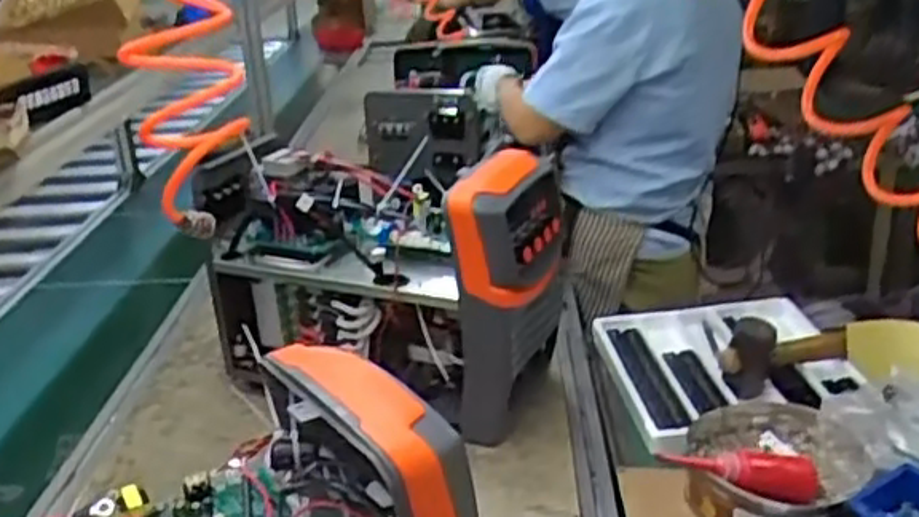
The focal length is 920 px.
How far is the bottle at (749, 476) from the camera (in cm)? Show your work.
Edges: (656, 455), (818, 474)
Actual size: about 16.7 cm
Apparent size = sqrt((818 - 656)^2 + (474 - 455)^2) = 163 px
Distance from the camera = focal length * actual size / apparent size = 920 * 16.7 / 163 = 94.3 cm
